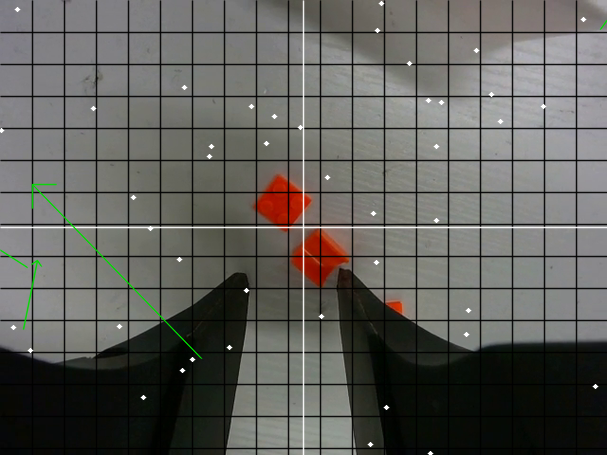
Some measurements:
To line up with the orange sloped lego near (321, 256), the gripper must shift right.
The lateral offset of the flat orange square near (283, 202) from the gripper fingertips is 0.3 centimetres to the left.
